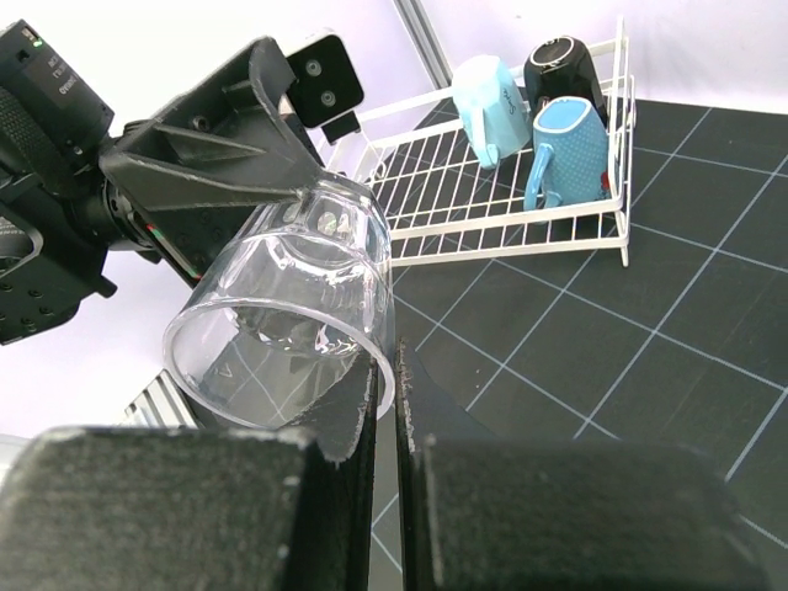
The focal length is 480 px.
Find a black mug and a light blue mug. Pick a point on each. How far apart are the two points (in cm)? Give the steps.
Black mug: at (559, 68), depth: about 50.3 cm
Light blue mug: at (494, 111), depth: about 57.6 cm
Gap across the image: about 5.7 cm
Depth gap = 57.6 - 50.3 = 7.3 cm
Straight-line distance = sqrt(gap across the image^2 + depth gap^2) = sqrt(5.7^2 + 7.3^2) = 9.3 cm
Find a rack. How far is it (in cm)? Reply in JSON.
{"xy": [477, 221], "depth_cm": 49.4}
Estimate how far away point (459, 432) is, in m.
0.08
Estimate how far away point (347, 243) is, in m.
0.15
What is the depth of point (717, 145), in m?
0.54
